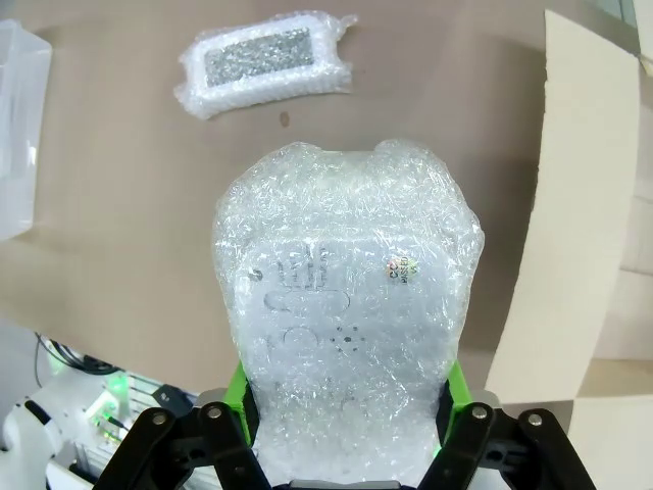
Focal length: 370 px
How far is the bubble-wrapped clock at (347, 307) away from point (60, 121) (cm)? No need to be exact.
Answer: Just about 52 centimetres.
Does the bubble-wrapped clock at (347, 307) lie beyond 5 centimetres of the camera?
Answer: yep
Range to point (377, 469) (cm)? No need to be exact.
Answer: 13 centimetres.
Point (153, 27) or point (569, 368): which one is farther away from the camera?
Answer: Probably point (153, 27).
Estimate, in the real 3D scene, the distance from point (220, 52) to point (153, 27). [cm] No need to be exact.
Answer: That's roughly 15 centimetres.
